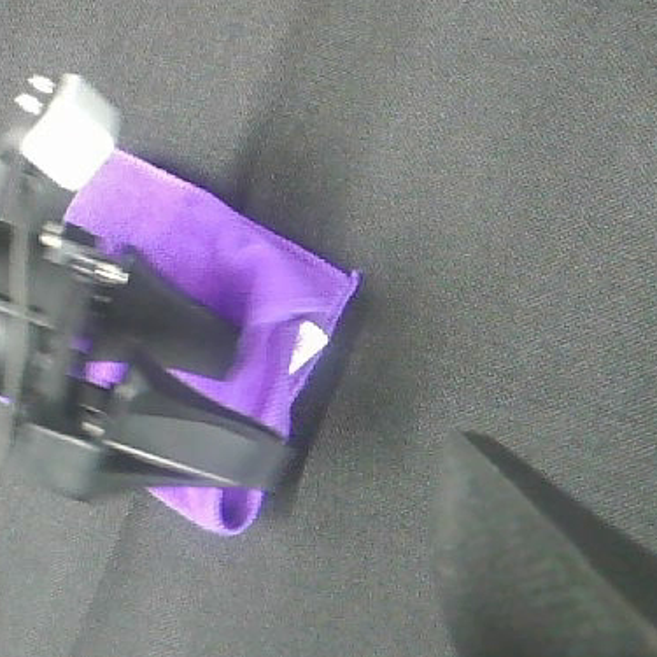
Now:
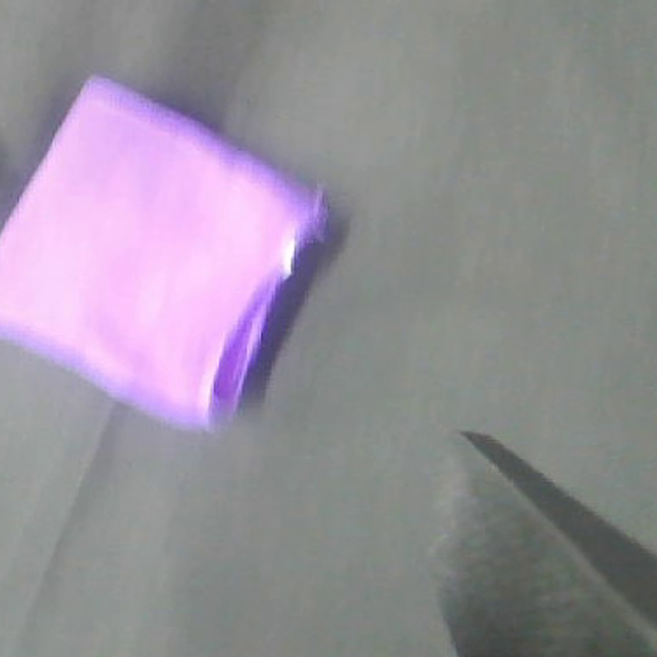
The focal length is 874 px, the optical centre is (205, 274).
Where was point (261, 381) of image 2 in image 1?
[291, 479]
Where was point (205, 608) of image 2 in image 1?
out of view
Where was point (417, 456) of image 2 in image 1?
hidden
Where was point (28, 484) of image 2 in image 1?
[42, 582]
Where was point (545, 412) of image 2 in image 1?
hidden
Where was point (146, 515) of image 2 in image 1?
[166, 626]
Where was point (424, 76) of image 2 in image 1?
[471, 136]
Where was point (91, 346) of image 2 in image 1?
hidden
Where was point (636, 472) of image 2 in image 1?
out of view
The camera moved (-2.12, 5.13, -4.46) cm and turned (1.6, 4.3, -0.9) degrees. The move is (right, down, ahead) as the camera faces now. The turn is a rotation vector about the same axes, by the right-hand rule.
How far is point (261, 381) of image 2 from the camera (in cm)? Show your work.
In image 1: (291, 479)
Lens distortion: small
Without the rotation = (291, 479) rotated by (-1.6, -4.3, 0.9) degrees = (222, 505)
Disparity in y = 505 − 381 = 124 px
Pixels from centre = 505 − 274 = 231 px
Depth = (focal length × move down − pixels from centre × move ahead) / disparity = (874 × 5.13 − 231 × (-4.46)) / 124 = (4483.62 − (-1030.26)) / 124 = 5513.88 / 124 = 44.5 cm
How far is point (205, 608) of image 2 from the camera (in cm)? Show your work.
In image 1: out of view, so can't triangulate
Depth by eye ≈ 43.0 cm
